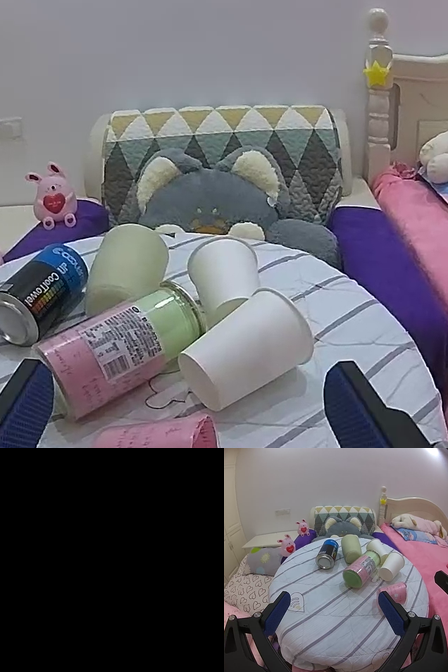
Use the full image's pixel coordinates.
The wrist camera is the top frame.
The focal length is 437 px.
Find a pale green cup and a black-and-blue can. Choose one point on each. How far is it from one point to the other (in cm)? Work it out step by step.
Pale green cup: at (125, 272), depth ≈ 40.9 cm
Black-and-blue can: at (40, 294), depth ≈ 39.7 cm
Difference in the image plane ≈ 8.3 cm
Depth difference = 40.9 − 39.7 = 1.2 cm
Total distance = √(difference in the image plane² + depth difference²) = √(8.3² + 1.2²) = 8.4 cm
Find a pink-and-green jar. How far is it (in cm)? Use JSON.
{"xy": [117, 353], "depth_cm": 30.9}
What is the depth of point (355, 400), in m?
0.09
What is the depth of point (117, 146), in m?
1.19
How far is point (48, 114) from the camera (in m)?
1.35
